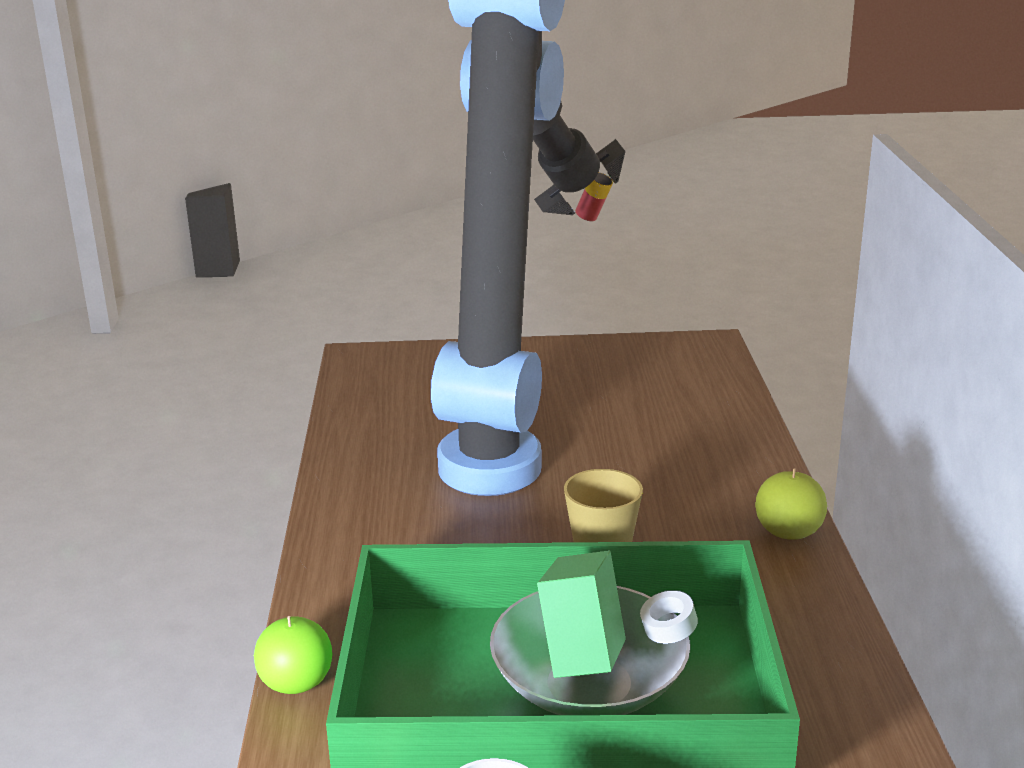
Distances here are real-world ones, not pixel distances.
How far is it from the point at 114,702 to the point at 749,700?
4.418 feet

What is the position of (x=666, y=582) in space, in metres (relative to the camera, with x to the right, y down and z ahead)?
(0.153, 0.197, 1.286)

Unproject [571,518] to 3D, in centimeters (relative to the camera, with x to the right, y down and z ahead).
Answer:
(6.2, 14.0, 135.5)

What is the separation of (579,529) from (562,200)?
57.7 cm

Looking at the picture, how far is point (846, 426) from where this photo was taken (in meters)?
1.985

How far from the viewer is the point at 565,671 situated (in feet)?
3.732

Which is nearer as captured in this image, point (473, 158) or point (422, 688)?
point (422, 688)

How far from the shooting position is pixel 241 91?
12.562 feet

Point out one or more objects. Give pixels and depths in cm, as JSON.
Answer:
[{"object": "battery", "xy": [594, 198], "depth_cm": 178.9}, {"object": "cup", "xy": [603, 495], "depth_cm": 139.9}]

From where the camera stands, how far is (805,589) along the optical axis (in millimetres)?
1325

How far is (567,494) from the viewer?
1347 millimetres

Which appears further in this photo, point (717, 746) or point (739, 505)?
point (739, 505)

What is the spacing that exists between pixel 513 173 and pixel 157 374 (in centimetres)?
210.3

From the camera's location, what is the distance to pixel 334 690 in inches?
42.57

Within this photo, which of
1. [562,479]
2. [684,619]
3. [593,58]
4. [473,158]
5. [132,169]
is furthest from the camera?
[593,58]

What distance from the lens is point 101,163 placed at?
360.6cm

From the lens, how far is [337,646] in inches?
49.42

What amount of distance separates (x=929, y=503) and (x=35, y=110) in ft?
8.796
